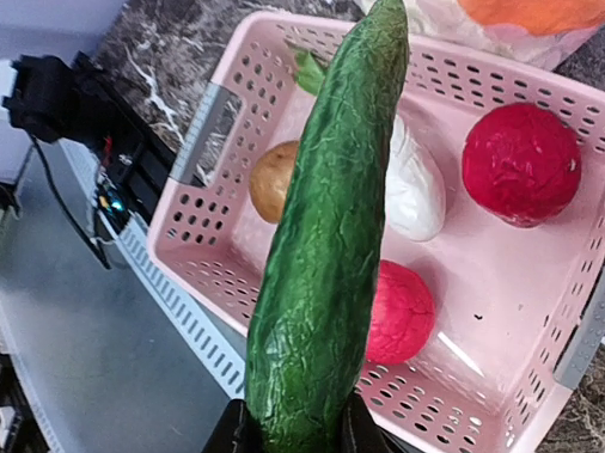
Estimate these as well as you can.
[INFO] closer to camera (pixel (551, 359) vs pixel (303, 398)): pixel (303, 398)
[INFO] closer to viewer pixel (22, 313) vs pixel (160, 386): pixel (160, 386)
[INFO] depth to pixel (505, 236) (centimeters): 25.4
[INFO] pixel (567, 28) depth estimate (centimeters): 14.7
[INFO] pixel (402, 190) observed depth (centimeters): 24.5
